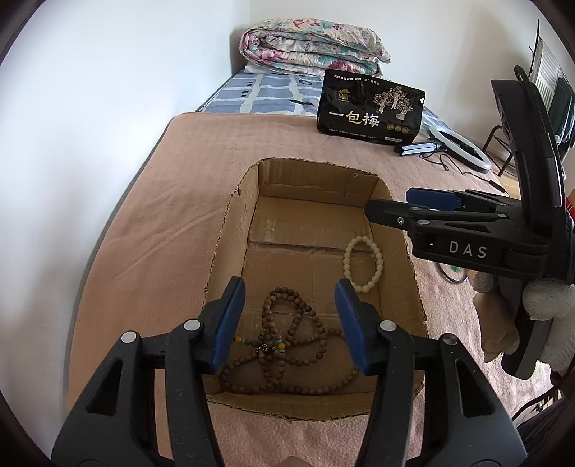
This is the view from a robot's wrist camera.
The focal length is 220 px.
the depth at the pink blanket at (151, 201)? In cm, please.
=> about 29.3 cm
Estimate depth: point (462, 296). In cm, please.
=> about 22.7 cm
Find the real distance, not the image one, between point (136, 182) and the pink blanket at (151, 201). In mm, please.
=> about 69 mm
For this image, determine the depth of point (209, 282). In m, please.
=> about 0.163 m
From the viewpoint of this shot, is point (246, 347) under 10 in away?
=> yes
